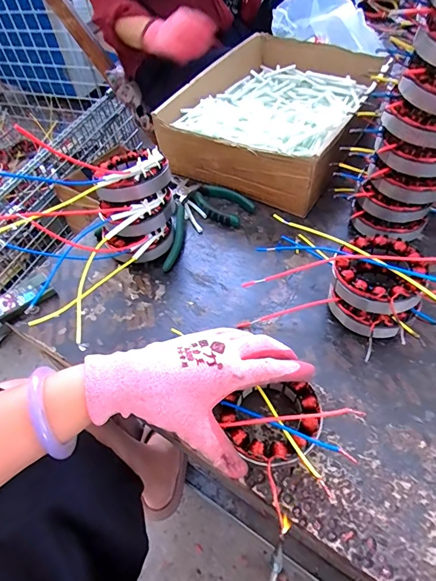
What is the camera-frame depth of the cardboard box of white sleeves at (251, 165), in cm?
59.3
